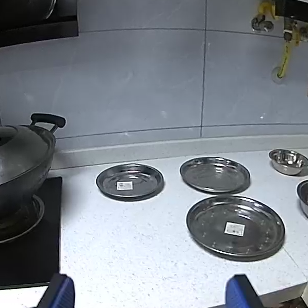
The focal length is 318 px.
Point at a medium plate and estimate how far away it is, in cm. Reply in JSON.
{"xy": [214, 175], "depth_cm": 90.7}
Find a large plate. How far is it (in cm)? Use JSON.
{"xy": [236, 229], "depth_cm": 70.1}
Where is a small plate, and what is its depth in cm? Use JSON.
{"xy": [130, 181], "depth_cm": 88.1}
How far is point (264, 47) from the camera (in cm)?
91.1
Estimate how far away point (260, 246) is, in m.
0.648
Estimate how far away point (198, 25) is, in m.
0.842
